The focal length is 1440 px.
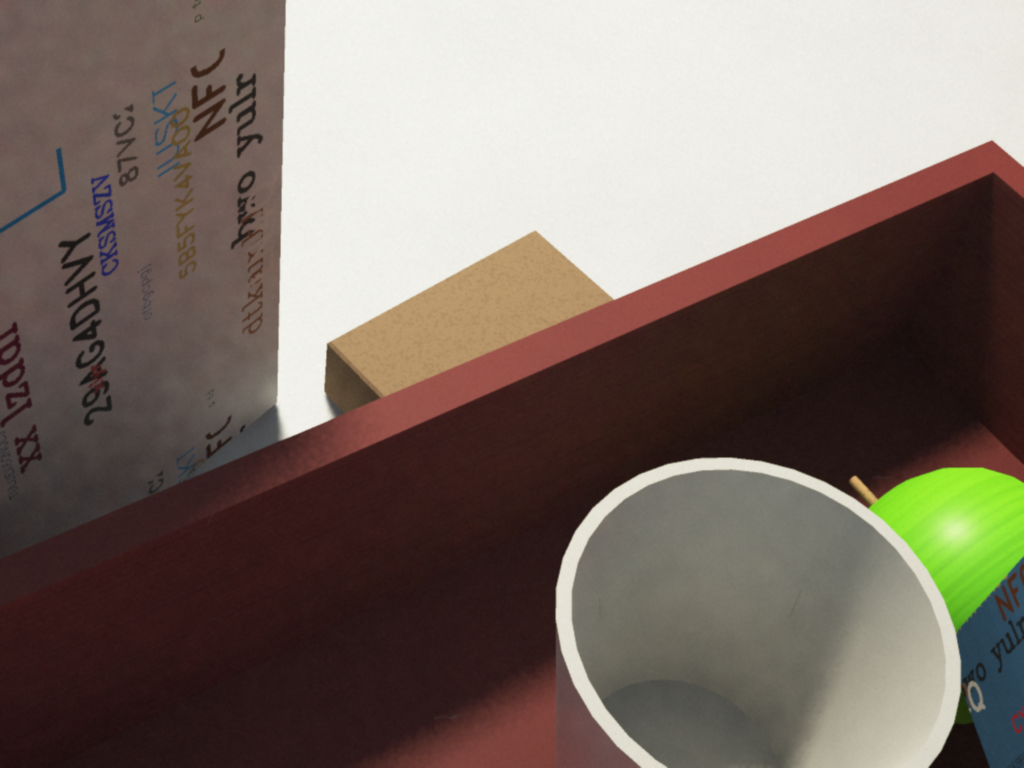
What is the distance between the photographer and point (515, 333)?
0.399 metres

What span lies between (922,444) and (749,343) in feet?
0.253

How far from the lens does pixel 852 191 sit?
0.493 meters

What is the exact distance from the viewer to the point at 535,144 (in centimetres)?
48.5

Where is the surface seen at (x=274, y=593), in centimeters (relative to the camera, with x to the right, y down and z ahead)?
(-5.4, 4.7, 32.5)

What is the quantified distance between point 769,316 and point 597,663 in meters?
0.103

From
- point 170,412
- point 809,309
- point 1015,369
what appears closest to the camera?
point 170,412

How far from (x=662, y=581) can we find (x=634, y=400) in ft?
0.175

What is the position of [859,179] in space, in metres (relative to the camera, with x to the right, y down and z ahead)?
(0.120, -0.071, 0.497)

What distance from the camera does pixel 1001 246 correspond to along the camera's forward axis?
1.303 feet

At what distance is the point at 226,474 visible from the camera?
293mm

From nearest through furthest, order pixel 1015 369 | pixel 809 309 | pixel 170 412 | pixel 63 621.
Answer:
pixel 63 621
pixel 170 412
pixel 809 309
pixel 1015 369

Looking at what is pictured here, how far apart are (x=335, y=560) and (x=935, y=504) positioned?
139 millimetres

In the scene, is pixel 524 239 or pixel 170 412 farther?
pixel 524 239

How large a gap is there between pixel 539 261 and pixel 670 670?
0.129 meters

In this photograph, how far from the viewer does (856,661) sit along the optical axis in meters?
0.315

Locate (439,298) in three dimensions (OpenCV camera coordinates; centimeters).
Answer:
(-2.0, -2.4, 40.4)

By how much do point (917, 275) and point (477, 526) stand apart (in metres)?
0.150

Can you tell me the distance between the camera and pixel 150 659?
314mm

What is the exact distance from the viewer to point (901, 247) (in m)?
0.390

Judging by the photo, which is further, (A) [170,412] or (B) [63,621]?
(A) [170,412]

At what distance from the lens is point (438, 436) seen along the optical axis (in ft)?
1.040

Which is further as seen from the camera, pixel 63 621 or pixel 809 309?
pixel 809 309
